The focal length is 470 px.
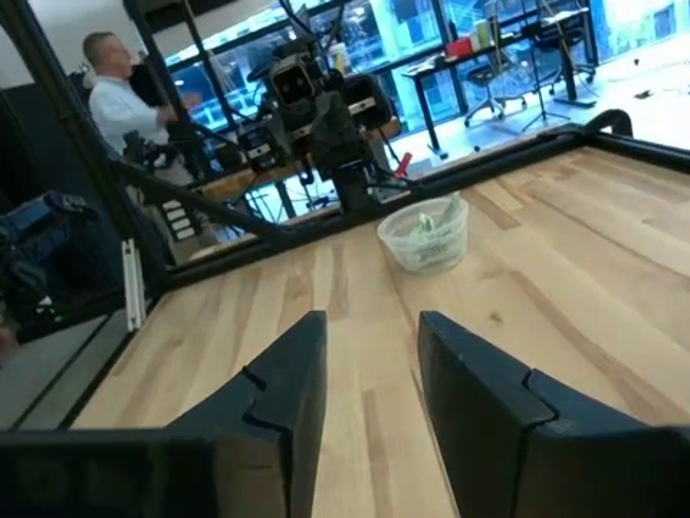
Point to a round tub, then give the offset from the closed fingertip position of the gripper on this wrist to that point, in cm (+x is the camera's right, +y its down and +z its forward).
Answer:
(424, 235), offset (7.5, -4.3, 38.3)

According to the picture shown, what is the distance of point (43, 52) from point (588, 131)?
802mm

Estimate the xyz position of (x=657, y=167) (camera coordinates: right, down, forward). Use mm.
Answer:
(381, -111, 570)

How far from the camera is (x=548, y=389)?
0.230ft

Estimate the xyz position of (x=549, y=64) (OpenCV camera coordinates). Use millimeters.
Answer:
(1848, -1759, 4215)

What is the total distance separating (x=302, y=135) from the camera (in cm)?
57.3

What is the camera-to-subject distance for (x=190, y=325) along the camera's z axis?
624 millimetres

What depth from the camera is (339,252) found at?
0.68 metres

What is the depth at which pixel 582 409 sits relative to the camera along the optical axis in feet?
0.21

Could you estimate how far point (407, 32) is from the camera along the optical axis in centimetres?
429.7

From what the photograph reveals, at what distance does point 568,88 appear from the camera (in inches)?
165.75

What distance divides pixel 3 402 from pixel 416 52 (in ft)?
13.71

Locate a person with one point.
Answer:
[109,94]

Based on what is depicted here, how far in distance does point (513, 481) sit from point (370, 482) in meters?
0.26

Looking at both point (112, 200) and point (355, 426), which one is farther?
point (112, 200)

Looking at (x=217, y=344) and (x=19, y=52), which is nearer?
(x=217, y=344)

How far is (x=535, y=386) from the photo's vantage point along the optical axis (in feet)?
0.23

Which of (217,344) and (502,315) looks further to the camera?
(217,344)

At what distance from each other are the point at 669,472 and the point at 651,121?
3.85m
